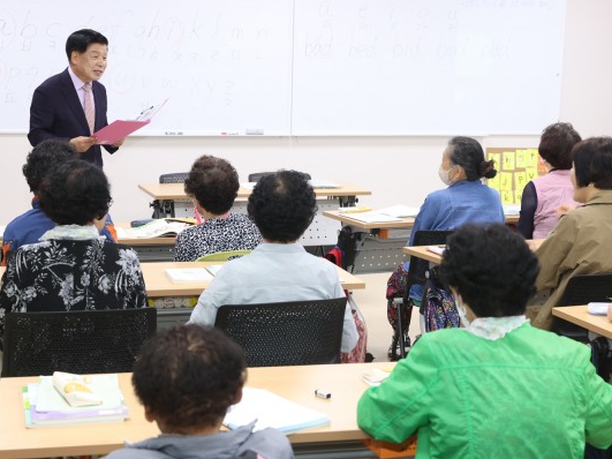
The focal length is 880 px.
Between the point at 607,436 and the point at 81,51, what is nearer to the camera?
the point at 607,436

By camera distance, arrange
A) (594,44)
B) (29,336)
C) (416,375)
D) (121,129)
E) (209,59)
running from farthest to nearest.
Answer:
(594,44) > (209,59) > (121,129) > (29,336) > (416,375)

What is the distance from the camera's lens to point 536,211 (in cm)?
460

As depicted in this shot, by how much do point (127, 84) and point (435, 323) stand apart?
12.8 feet

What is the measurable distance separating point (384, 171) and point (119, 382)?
6.03 m

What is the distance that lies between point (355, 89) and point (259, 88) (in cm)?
90

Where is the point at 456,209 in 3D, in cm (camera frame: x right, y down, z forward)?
(77, -10, 446)

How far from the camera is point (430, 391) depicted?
72.3 inches

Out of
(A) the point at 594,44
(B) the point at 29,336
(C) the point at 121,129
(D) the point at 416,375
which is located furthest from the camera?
(A) the point at 594,44

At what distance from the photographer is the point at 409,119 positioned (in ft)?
26.4

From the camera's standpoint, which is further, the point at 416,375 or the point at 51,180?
the point at 51,180

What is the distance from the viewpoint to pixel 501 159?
8452 millimetres

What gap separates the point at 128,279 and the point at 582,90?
275 inches

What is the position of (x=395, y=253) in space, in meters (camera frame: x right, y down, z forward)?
(0.57, 0.15, 5.54)

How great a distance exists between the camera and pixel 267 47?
744 cm

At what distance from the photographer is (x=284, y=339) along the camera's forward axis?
2.73 metres

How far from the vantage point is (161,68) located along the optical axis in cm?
713

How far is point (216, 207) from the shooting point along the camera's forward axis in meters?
3.69

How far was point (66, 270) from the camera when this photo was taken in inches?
106

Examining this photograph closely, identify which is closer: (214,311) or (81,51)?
(214,311)

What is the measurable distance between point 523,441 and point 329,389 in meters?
0.62

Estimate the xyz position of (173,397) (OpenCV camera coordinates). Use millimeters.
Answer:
(-224, 283, 1491)

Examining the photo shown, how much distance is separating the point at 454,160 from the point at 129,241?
1.70 metres
